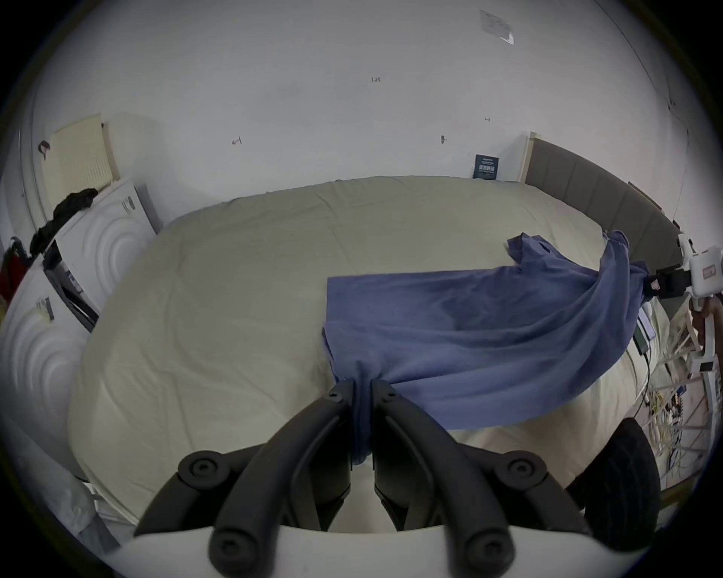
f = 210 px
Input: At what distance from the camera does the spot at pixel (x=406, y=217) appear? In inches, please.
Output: It's about 23in away.
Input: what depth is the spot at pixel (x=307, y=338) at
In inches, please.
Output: Its depth is about 13in.
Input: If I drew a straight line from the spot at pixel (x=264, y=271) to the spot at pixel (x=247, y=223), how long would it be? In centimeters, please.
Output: Looks like 33cm.
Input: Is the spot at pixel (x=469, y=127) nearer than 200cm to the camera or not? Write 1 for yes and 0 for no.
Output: 1
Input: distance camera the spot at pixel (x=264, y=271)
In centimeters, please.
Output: The spot at pixel (x=264, y=271) sits about 45cm away.
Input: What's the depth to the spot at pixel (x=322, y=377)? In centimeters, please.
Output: Roughly 28cm.
